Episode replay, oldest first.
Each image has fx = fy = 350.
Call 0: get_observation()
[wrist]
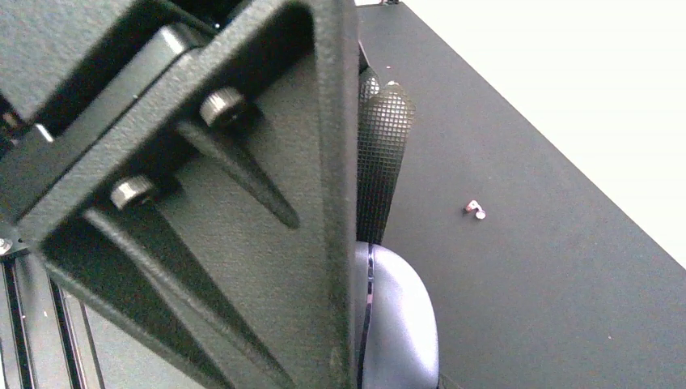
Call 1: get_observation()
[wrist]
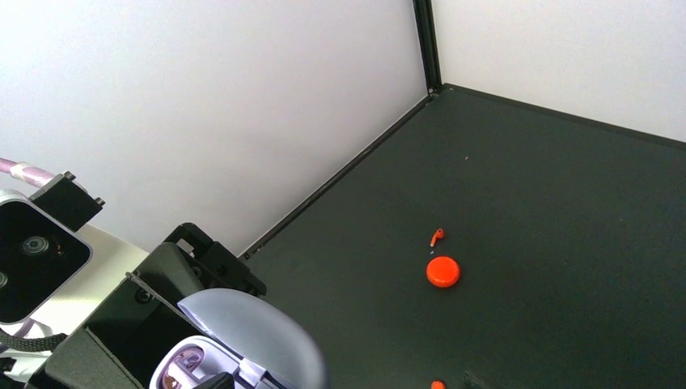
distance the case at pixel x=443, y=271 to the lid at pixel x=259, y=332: 47.3 cm
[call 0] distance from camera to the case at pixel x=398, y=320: 8.8 cm
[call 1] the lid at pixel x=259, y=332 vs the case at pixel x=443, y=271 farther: The case
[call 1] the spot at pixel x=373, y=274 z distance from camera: 59.5 cm
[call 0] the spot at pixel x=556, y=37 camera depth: 58.4 cm
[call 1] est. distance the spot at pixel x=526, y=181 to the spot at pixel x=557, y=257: 15.9 cm
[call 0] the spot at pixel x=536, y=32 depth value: 60.7 cm
